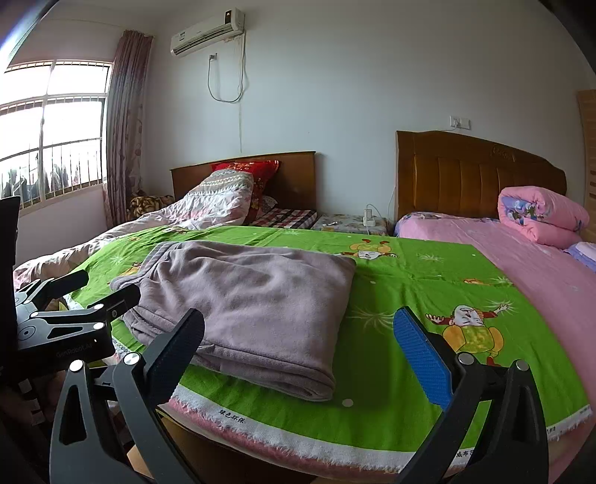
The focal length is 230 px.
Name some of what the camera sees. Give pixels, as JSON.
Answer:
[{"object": "pink bed", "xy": [540, 267]}]

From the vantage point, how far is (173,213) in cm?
146.0

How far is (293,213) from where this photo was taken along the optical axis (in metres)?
1.658

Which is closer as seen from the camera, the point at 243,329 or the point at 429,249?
the point at 243,329

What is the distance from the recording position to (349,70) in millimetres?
1352

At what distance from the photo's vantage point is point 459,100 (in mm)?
1188

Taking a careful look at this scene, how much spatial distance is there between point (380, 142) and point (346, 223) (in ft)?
2.230

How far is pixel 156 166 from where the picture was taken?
2.037 metres

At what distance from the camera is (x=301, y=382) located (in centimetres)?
15.3

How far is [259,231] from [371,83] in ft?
4.994

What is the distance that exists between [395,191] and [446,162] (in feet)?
1.508

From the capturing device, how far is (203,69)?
158.5cm

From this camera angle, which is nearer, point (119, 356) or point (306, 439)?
point (306, 439)

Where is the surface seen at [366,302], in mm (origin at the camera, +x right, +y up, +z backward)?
(97, -78, -303)

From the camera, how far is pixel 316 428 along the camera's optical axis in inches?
5.59

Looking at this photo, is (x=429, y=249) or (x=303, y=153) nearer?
(x=429, y=249)

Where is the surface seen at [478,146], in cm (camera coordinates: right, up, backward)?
(136.3, 75.7, -120.2)

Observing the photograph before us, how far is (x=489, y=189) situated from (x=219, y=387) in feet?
6.215
